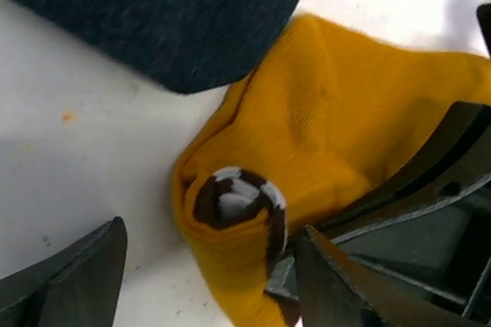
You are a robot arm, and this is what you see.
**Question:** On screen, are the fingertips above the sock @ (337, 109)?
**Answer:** no

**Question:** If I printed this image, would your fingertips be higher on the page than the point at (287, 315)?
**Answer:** yes

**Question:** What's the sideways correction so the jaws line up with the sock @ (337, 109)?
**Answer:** 5.2 cm right

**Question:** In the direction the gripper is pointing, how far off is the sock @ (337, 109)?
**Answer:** around 6.6 cm

